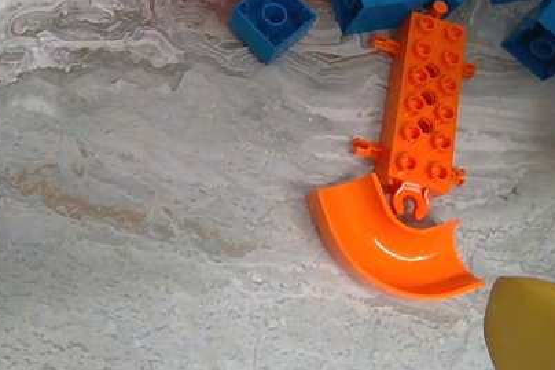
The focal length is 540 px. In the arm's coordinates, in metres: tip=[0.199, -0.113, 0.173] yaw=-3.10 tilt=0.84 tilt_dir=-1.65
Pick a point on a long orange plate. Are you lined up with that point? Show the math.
Long orange plate: at (422, 101)
Spot straight below the gripper: (164, 321)
Error right in the picture ≈ 0.125 m
Error up in the picture ≈ 0.104 m
Picture right, in the arm's axes = (cos(yaw), sin(yaw)) = (cos(-3.10), sin(-3.10)) = (-0.999, -0.042)
Picture up, in the arm's axes = (-sin(yaw), cos(yaw)) = (0.042, -0.999)
Move = error right · picture right + error up · picture up = 0.125 · (-0.999, -0.042) + 0.104 · (0.042, -0.999) = (-0.121, -0.109) m
Goal = tip + move = (0.199, -0.113) + (-0.121, -0.109) = (0.078, -0.222) m
Length of the move = √((-0.121)² + (-0.109)²) = 0.163 m
Lined up (within 0.02 m)? 0.163 ≥ 0.02, so no
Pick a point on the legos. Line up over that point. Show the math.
Legos: at (272, 21)
Spot straight below the gripper: (164, 321)
Error right in the picture ≈ 0.051 m
Error up in the picture ≈ 0.149 m
Picture right, in the arm's axes = (cos(yaw), sin(yaw)) = (cos(-3.10), sin(-3.10)) = (-0.999, -0.042)
Picture up, in the arm's axes = (-sin(yaw), cos(yaw)) = (0.042, -0.999)
Move = error right · picture right + error up · picture up = 0.051 · (-0.999, -0.042) + 0.149 · (0.042, -0.999) = (-0.045, -0.151) m
Goal = tip + move = (0.199, -0.113) + (-0.045, -0.151) = (0.154, -0.264) m
Length of the move = √((-0.045)² + (-0.151)²) = 0.158 m
Lined up before the move (within 0.02 m)? 0.158 ≥ 0.02, so no
